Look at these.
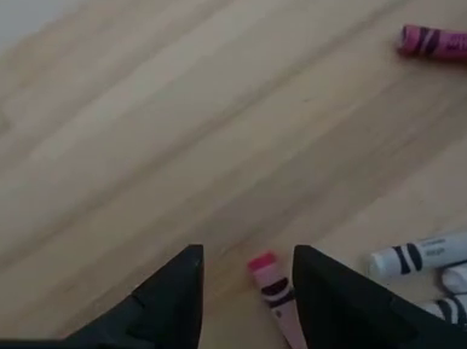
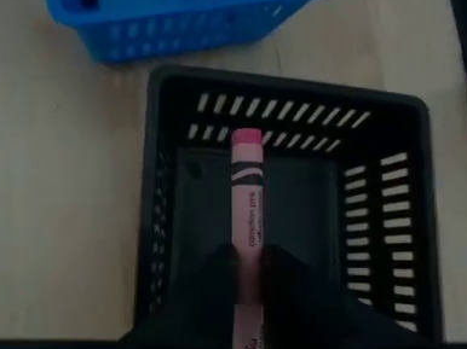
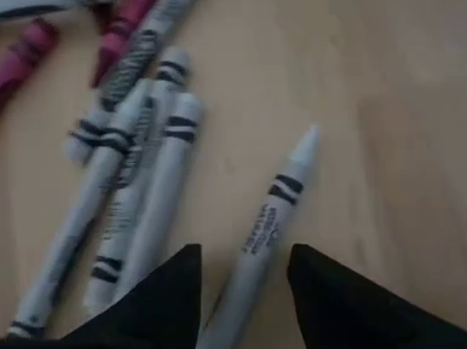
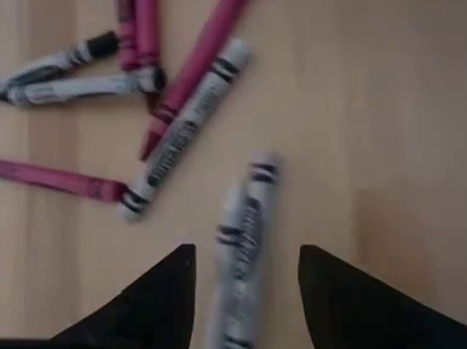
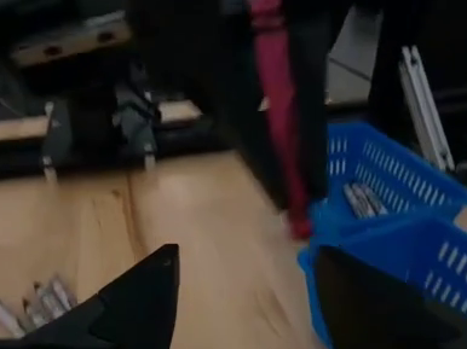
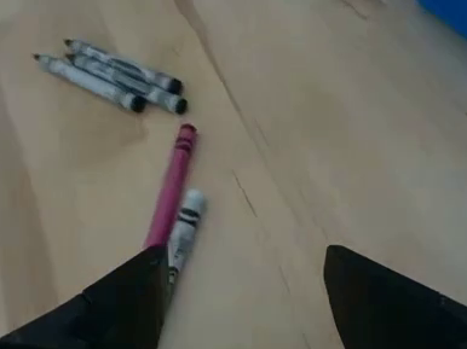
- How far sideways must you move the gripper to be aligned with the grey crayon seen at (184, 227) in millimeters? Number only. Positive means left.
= +24
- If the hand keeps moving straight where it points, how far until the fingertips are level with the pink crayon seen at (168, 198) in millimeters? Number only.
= 71
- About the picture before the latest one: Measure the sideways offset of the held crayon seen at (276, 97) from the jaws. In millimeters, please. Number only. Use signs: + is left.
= -8
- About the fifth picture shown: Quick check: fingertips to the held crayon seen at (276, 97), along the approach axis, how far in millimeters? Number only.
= 22
